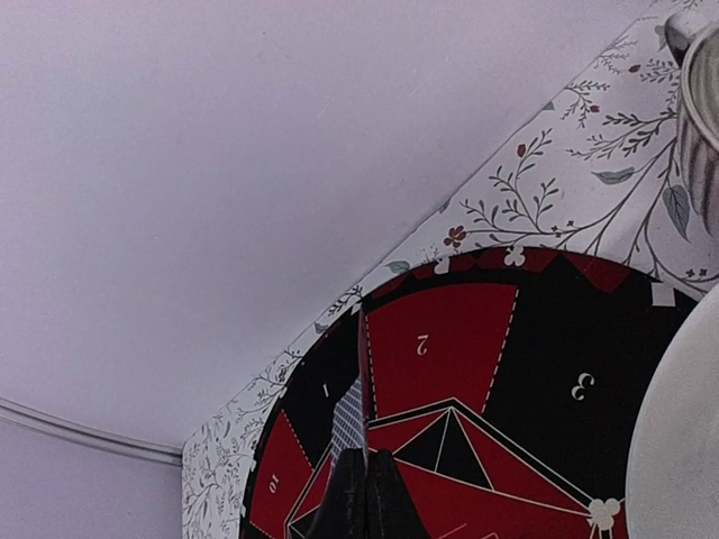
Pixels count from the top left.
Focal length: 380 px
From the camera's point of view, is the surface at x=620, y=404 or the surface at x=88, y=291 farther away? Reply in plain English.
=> That would be the surface at x=88, y=291.
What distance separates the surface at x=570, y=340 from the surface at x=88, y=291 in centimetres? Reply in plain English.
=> The distance is about 38.6 centimeters.
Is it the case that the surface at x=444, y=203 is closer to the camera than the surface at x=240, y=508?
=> yes
